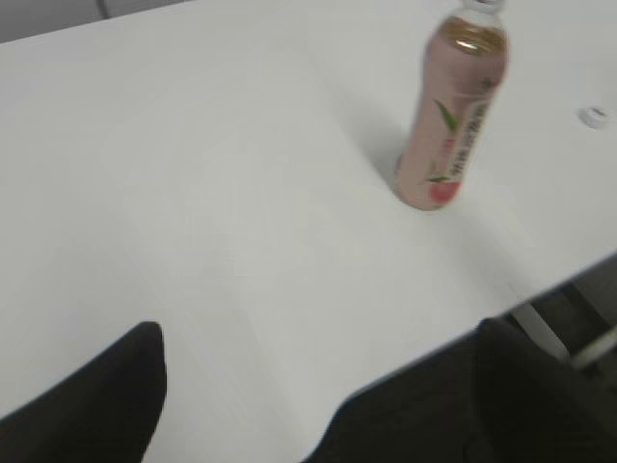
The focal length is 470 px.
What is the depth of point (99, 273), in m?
0.33
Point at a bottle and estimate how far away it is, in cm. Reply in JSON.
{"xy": [466, 60], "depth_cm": 27.5}
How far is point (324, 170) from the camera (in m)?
0.40
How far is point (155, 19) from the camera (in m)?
0.51
